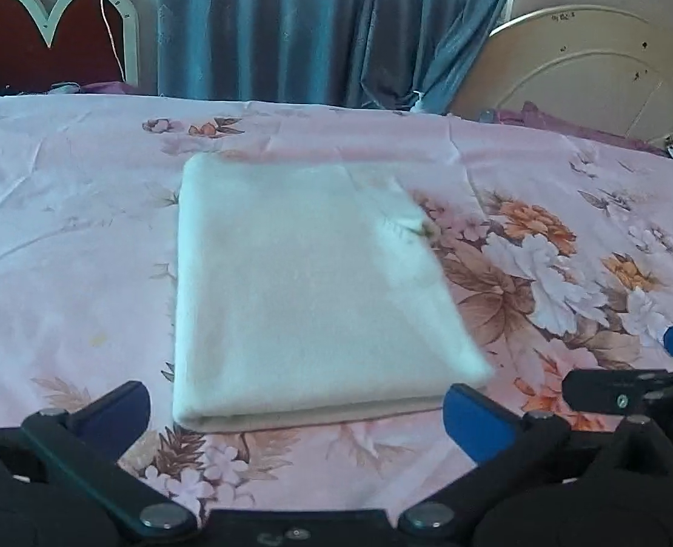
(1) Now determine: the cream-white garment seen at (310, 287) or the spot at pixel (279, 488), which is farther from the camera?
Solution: the cream-white garment seen at (310, 287)
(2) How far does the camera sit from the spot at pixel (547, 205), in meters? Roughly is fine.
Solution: 0.49 meters
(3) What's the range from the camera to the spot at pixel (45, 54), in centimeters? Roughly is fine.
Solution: 138 centimeters
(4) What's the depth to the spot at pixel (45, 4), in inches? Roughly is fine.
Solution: 51 inches
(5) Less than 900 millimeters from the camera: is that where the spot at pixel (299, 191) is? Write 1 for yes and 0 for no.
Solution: 1
